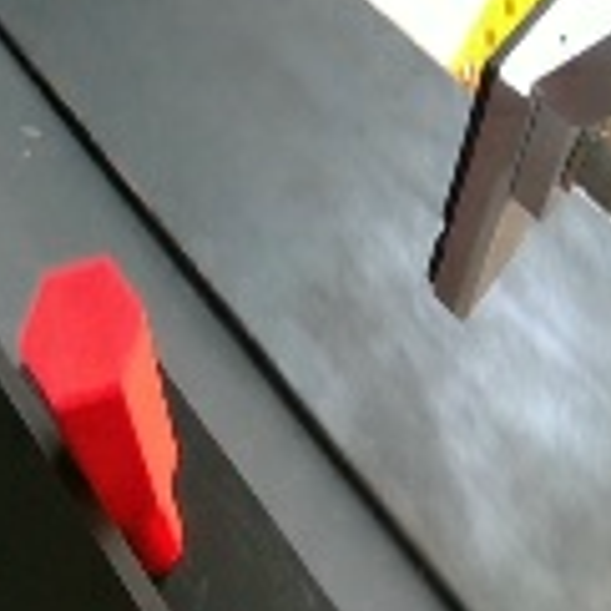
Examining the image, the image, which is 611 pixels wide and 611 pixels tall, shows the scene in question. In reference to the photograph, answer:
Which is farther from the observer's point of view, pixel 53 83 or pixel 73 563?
pixel 53 83

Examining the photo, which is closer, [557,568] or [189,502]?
[189,502]

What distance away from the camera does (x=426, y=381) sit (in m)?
0.404

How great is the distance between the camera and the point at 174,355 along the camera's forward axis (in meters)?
0.354

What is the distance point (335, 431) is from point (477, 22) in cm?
26.4

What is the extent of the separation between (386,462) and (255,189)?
0.138 meters

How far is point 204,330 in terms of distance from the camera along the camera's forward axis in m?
0.395

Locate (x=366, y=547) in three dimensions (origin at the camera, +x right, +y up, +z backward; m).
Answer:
(0.026, -0.079, -0.353)

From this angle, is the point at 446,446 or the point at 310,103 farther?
the point at 310,103

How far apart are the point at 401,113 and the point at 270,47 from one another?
8.8cm

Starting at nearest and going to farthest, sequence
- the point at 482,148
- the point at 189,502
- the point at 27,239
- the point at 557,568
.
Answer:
the point at 482,148 < the point at 189,502 < the point at 27,239 < the point at 557,568

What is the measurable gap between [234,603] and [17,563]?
7.3 centimetres

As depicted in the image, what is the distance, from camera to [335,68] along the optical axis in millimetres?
490

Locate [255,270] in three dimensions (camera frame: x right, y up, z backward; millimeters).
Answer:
(-27, 15, -423)

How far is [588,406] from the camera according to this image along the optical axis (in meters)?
0.408

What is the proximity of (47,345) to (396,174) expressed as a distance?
1.121 feet

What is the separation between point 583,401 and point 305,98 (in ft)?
0.660

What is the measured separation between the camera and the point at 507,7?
1.753ft

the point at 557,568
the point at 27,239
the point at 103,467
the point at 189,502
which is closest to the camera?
the point at 103,467

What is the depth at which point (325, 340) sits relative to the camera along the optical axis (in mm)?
409

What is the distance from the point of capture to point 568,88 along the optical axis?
3.89 inches

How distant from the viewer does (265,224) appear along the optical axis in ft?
1.428

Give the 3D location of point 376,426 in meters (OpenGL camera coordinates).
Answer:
(0.034, -0.044, -0.392)
